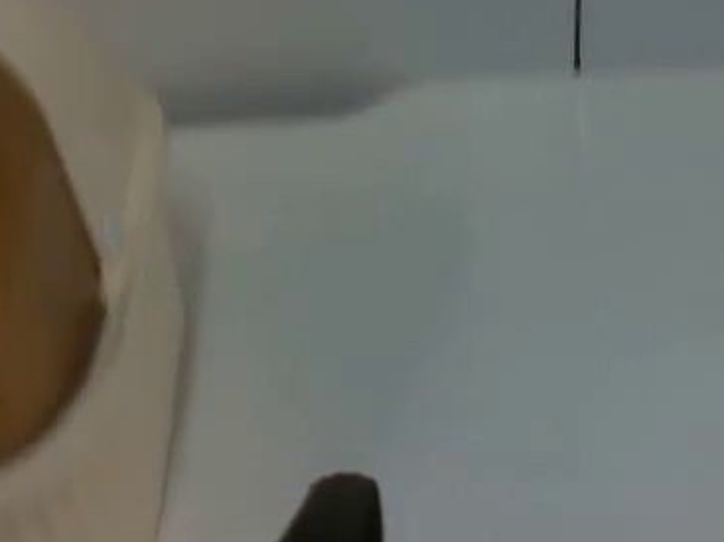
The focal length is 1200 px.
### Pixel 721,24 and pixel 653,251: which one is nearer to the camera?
Out of pixel 721,24 and pixel 653,251, closest to the camera is pixel 653,251.

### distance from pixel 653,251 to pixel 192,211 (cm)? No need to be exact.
From pixel 653,251 to pixel 192,211 it is 27 cm.

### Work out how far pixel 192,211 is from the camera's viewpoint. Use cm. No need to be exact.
Pixel 192,211 has a depth from the camera of 72 cm.

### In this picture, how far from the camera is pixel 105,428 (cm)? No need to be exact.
In camera coordinates, pixel 105,428 has a depth of 48 cm.

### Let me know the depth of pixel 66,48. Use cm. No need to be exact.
Pixel 66,48 appears at a camera distance of 51 cm.

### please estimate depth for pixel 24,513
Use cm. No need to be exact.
The distance from the camera to pixel 24,513 is 46 cm.

